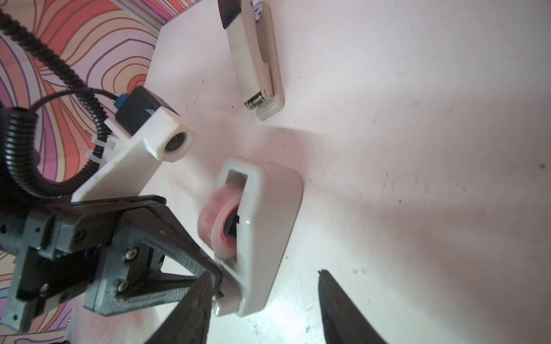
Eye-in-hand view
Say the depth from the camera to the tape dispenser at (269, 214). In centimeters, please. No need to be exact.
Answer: 14 centimeters
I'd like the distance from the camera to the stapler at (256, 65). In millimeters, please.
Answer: 184 millimeters
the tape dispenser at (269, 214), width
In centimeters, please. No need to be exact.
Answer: 7 centimeters
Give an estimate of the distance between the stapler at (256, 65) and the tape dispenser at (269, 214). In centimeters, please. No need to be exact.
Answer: 13 centimeters
